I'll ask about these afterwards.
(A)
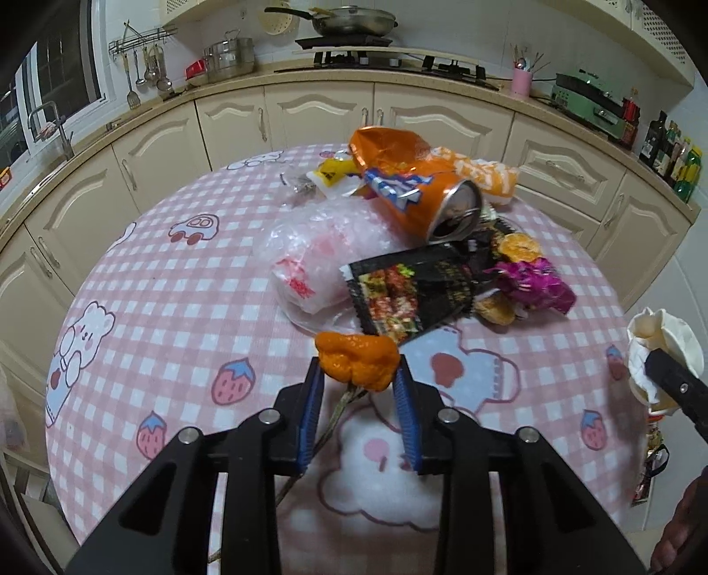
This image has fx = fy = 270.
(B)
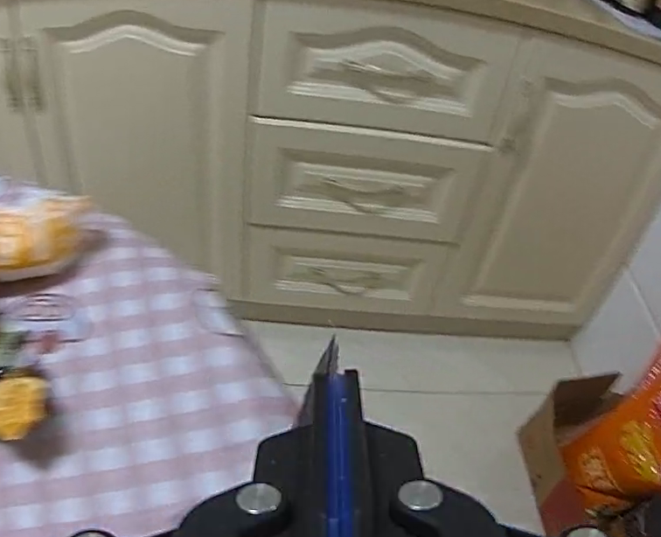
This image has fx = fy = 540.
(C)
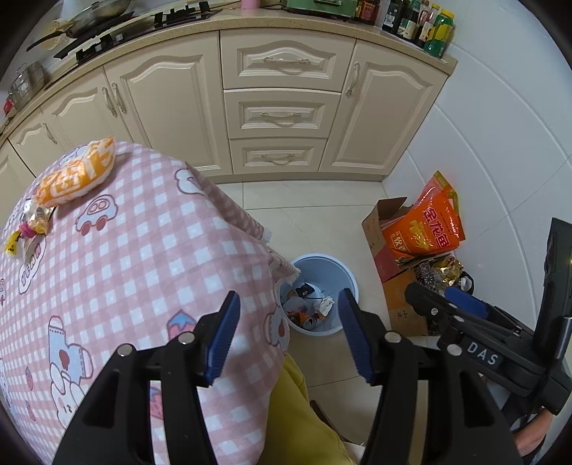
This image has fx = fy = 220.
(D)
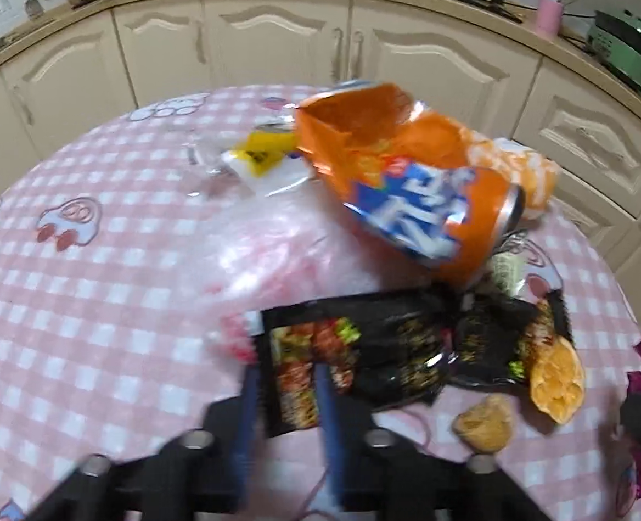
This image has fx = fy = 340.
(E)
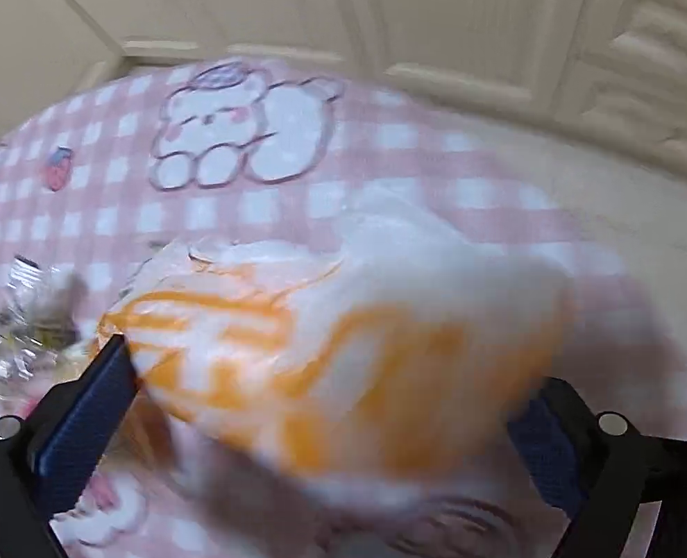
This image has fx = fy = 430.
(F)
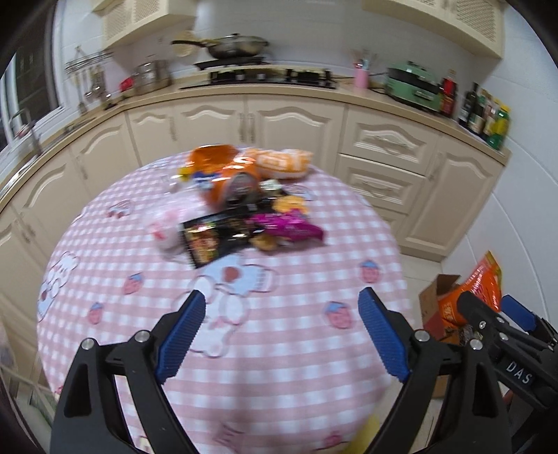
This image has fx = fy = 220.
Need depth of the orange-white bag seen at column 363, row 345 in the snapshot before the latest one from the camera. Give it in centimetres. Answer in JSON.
{"value_cm": 8.1}
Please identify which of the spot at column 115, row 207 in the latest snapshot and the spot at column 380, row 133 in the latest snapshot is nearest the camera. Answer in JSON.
{"value": "spot at column 115, row 207 in the latest snapshot"}
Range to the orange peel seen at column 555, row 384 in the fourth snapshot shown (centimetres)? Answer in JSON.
{"value_cm": 11.3}
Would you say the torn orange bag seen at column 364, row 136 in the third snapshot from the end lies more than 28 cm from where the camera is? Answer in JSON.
{"value": false}
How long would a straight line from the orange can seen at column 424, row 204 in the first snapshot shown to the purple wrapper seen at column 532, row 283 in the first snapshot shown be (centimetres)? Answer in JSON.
{"value_cm": 8.0}
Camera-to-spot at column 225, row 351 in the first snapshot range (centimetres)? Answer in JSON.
{"value_cm": 15.2}
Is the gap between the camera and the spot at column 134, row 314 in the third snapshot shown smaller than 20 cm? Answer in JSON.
{"value": true}
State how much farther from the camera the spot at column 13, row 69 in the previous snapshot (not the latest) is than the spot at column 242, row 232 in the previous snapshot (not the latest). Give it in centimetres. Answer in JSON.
{"value_cm": 59.5}
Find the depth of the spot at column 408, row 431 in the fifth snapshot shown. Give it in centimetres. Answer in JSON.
{"value_cm": 8.0}
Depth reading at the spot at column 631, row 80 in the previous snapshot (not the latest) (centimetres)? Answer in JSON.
{"value_cm": 54.3}
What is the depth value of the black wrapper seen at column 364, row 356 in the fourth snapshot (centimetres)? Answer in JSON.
{"value_cm": 12.2}
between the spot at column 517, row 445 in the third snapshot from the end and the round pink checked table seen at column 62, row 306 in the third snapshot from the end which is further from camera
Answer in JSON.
{"value": "round pink checked table seen at column 62, row 306 in the third snapshot from the end"}
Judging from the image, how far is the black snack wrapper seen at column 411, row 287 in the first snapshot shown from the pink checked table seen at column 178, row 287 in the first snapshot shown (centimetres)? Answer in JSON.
{"value_cm": 17.7}
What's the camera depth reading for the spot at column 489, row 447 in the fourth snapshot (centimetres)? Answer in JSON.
{"value_cm": 11.2}
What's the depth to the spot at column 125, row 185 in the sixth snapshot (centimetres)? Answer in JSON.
{"value_cm": 34.8}
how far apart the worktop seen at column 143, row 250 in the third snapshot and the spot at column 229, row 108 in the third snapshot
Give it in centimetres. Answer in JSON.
{"value_cm": 68.0}
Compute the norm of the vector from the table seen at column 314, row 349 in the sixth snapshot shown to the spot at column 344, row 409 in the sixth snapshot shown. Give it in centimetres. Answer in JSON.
{"value_cm": 6.4}
